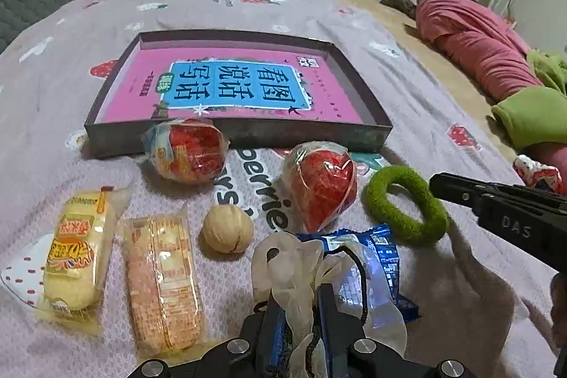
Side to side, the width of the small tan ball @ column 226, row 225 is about 32 mm.
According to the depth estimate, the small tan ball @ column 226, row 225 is 168 mm from the camera.
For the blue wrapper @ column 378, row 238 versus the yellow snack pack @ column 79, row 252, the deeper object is the blue wrapper.
